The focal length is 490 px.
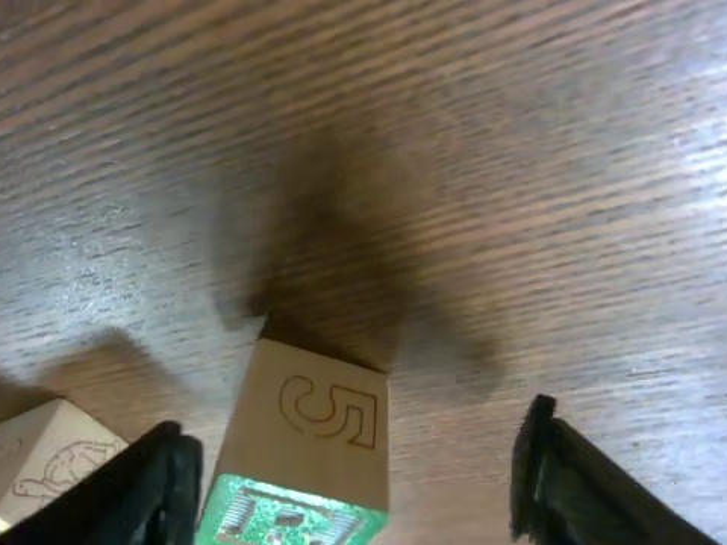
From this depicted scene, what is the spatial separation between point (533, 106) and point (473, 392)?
63 mm

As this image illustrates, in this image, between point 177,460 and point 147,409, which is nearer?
point 177,460

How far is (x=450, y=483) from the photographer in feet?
0.434

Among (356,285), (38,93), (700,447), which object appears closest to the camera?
(38,93)

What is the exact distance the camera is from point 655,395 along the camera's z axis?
0.352 ft

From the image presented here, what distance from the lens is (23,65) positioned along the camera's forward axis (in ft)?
0.229

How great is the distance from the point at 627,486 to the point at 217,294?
0.243ft

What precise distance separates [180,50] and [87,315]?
6.2cm

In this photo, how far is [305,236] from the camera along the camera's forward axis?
86 millimetres

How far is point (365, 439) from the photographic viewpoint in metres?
0.091

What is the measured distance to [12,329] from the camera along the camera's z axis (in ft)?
0.342

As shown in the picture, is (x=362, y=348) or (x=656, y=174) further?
(x=362, y=348)

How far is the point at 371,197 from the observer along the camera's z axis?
0.081m

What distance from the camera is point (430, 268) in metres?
0.090

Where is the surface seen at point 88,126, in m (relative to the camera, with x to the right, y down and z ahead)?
(-0.044, -0.023, 0.075)

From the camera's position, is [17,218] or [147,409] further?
[147,409]

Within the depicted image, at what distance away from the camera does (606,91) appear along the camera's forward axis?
70mm

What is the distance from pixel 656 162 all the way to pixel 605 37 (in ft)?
0.070

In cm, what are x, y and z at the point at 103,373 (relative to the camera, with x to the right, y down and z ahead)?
(-6.1, 2.4, 11.2)

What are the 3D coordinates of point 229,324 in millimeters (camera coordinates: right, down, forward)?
(-28, 11, 100)

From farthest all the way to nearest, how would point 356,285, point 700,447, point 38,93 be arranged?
point 700,447 → point 356,285 → point 38,93

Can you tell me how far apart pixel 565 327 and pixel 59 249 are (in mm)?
98

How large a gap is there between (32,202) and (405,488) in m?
0.113
